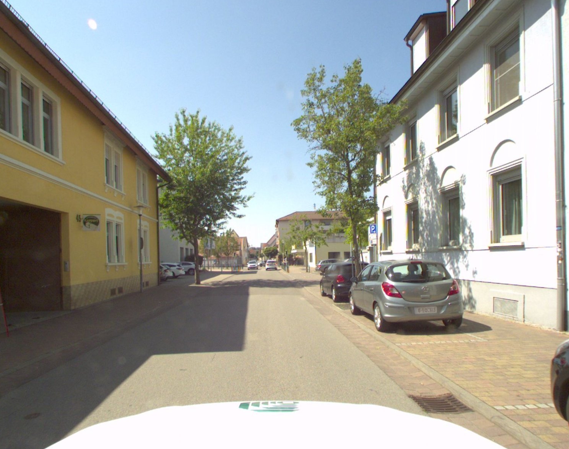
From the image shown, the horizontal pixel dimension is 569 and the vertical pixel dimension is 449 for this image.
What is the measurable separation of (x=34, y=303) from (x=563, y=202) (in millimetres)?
14737

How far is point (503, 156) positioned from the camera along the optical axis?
363 inches

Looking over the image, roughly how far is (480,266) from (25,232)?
14.0m

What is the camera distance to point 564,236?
7368 mm

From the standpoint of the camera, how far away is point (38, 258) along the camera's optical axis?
11929 millimetres

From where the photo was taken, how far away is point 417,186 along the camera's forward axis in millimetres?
13540

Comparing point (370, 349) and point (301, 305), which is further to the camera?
point (301, 305)

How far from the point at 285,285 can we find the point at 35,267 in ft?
43.9

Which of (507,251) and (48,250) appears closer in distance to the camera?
(507,251)

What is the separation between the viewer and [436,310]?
7.34 metres

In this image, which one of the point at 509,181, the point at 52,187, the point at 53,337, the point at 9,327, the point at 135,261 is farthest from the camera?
the point at 135,261

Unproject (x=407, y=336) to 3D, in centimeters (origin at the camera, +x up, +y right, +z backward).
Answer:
(-222, 242, -730)

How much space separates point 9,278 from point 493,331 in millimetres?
14036

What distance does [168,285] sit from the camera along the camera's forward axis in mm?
24296

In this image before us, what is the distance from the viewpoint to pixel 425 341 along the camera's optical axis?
680 centimetres

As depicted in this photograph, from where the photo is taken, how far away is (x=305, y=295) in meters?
16.8

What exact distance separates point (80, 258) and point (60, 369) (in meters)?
7.62

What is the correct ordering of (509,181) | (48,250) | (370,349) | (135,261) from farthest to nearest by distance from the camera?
(135,261), (48,250), (509,181), (370,349)

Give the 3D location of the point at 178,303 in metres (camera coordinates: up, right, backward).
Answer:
(-3.31, -4.47, -15.01)

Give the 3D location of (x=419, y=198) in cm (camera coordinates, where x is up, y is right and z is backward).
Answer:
(88, 478, -1370)

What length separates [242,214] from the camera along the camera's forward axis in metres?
27.6

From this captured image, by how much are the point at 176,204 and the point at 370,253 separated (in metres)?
12.9

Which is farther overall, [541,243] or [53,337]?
[53,337]
